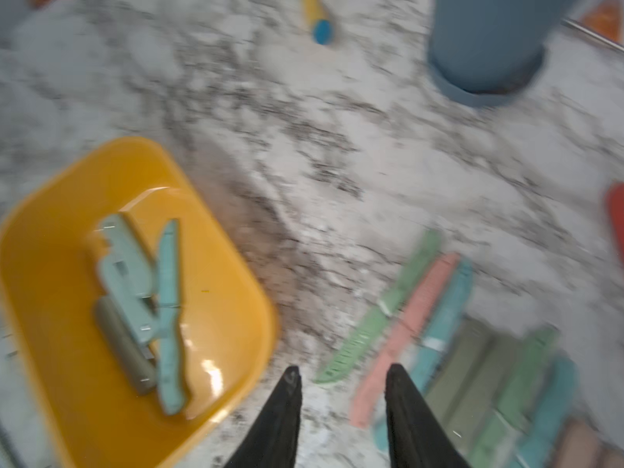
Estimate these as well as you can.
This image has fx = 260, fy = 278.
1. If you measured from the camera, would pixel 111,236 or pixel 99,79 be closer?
Pixel 111,236
